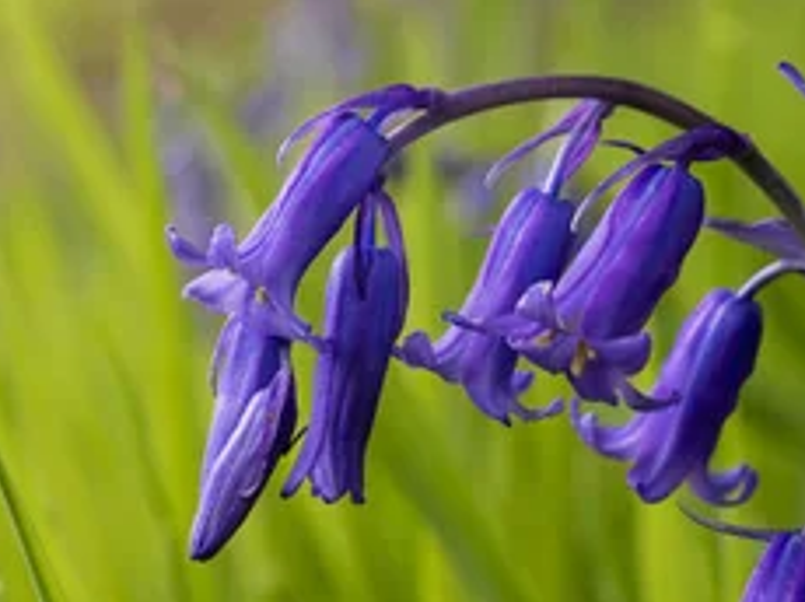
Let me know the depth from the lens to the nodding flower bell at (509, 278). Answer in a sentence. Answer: The range from the camera to the nodding flower bell at (509, 278) is 0.165 m.
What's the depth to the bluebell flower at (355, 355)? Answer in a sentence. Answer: The estimated depth of the bluebell flower at (355, 355) from the camera is 0.163 m.
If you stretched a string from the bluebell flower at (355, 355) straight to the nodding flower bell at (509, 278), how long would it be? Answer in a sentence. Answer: The straight-line distance between the bluebell flower at (355, 355) and the nodding flower bell at (509, 278) is 0.011 m.
